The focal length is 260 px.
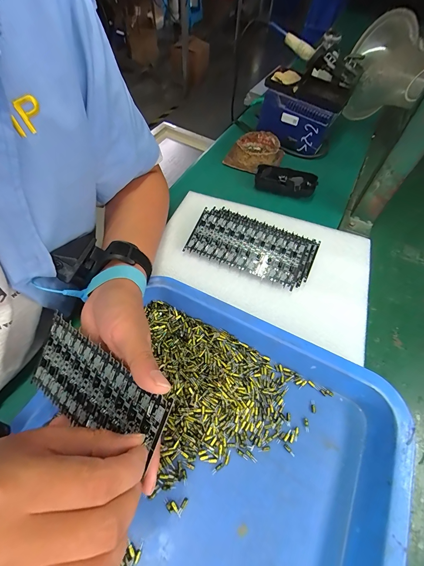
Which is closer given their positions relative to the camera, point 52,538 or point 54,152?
point 52,538

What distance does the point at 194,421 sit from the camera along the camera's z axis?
0.895ft

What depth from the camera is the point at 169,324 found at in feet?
1.104

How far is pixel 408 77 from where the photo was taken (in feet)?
1.474

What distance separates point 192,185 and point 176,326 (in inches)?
15.28

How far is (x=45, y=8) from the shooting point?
0.175 m

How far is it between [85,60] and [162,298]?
24.6 cm

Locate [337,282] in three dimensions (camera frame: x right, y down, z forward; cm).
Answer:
(18.2, 0.0, 37.3)

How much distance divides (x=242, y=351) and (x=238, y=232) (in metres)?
0.174

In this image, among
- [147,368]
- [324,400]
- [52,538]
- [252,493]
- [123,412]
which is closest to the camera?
[52,538]

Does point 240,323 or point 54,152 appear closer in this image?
point 54,152

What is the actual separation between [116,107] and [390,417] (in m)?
0.423

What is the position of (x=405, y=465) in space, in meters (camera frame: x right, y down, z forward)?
(0.173, 0.163, 0.230)

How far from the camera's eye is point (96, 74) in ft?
0.767

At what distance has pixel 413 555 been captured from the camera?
0.235 meters

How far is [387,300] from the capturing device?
37.8cm

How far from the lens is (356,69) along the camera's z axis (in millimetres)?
460

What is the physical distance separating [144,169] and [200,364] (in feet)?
0.902

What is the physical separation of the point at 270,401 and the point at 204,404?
74mm

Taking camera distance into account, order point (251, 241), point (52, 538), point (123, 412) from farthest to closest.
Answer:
point (251, 241) → point (123, 412) → point (52, 538)

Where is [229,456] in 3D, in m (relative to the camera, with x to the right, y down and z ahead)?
(0.018, 0.173, 0.257)

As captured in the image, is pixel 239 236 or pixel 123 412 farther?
pixel 239 236

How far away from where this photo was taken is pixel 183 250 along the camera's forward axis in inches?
15.22
